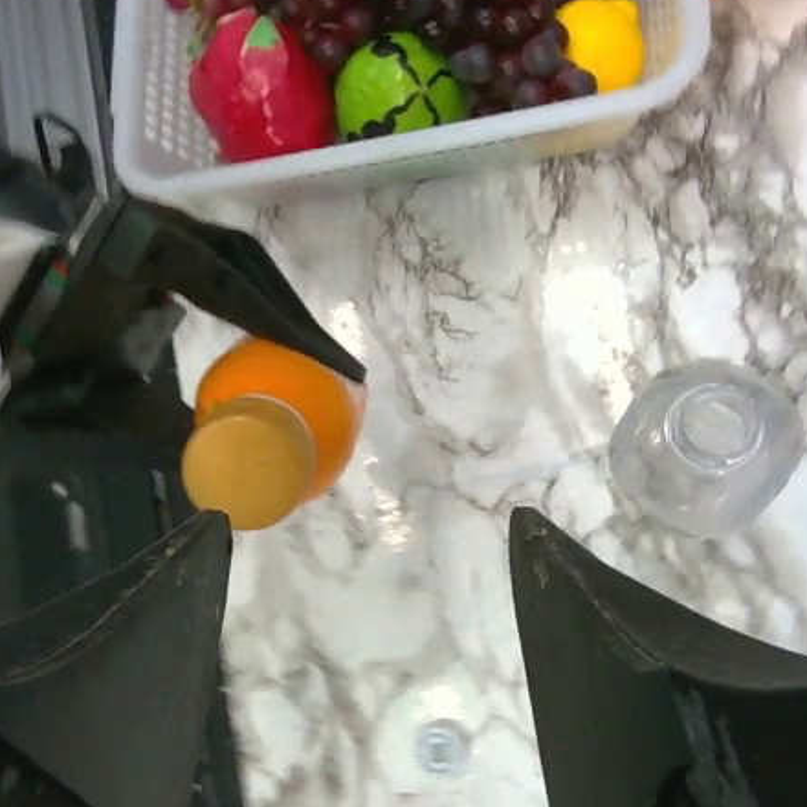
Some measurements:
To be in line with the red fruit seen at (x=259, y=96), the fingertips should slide 7.6 cm to the left.
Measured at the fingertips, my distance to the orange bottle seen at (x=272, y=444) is 7.6 cm.
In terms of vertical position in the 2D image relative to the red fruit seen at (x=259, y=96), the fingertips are further down.
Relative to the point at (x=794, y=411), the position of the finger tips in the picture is lower.
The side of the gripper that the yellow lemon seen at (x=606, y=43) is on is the right.
